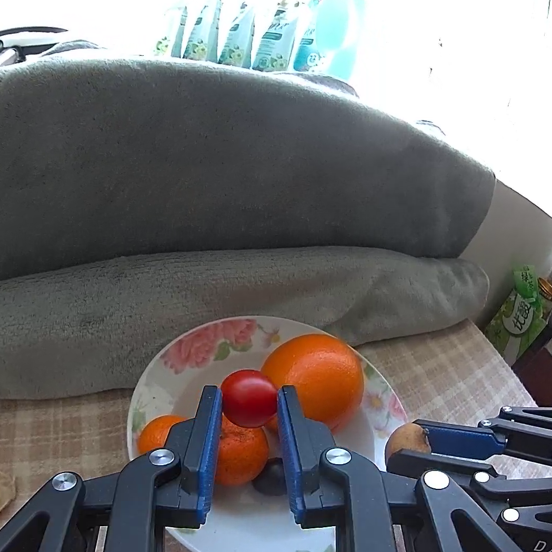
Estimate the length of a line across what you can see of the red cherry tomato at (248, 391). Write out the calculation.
Physical size ≈ 2.4 cm
Opposite edges: (248, 369), (248, 427)
Size in pixels = 427 - 369 = 58 px
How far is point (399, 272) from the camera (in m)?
0.280
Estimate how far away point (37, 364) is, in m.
0.165
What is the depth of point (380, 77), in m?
0.904
